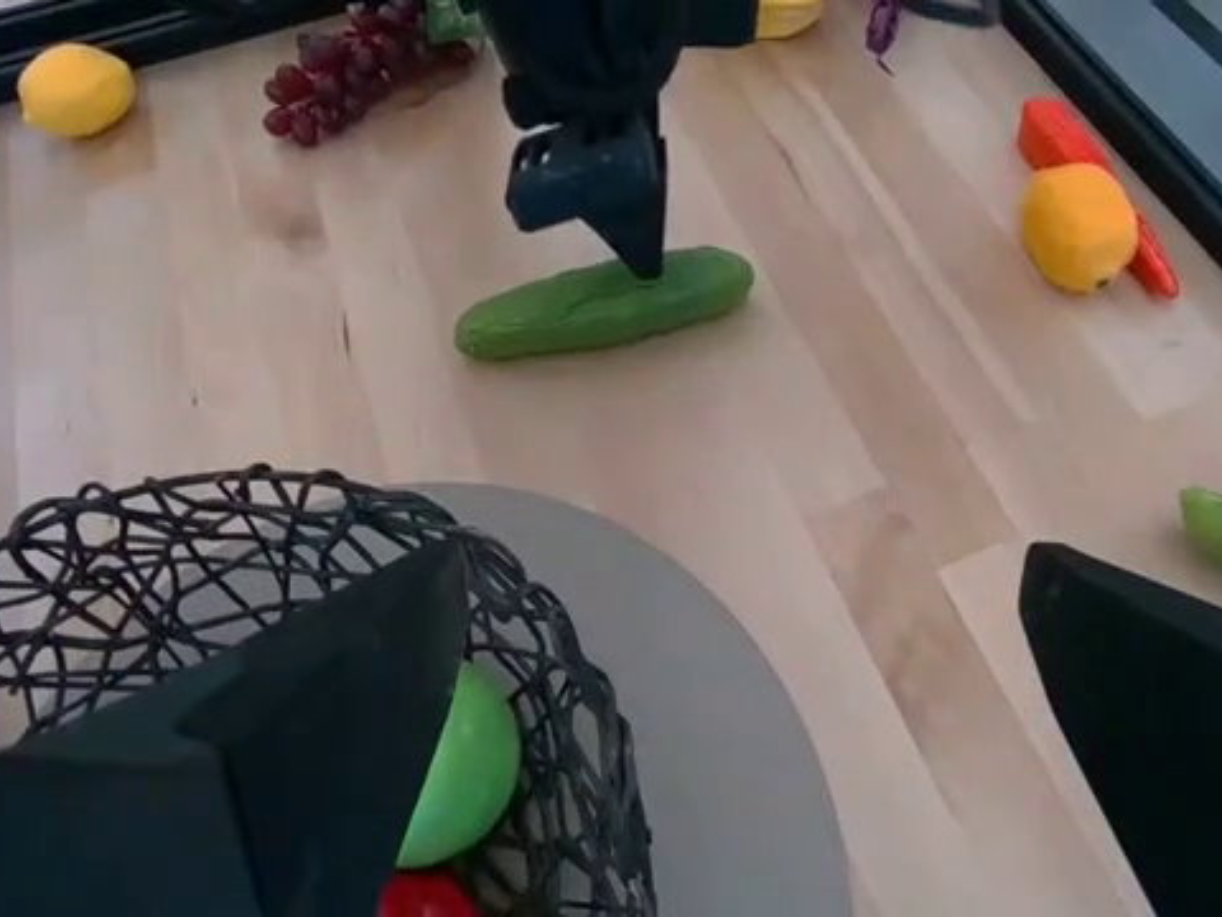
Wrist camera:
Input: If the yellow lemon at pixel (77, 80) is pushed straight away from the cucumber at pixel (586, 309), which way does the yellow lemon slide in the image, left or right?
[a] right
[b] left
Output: b
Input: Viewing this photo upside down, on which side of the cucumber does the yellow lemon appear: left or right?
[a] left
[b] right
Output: b
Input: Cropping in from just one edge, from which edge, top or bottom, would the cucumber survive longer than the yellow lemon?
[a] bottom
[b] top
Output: b
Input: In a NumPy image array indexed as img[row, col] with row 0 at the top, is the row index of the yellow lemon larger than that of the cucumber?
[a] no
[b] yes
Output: a
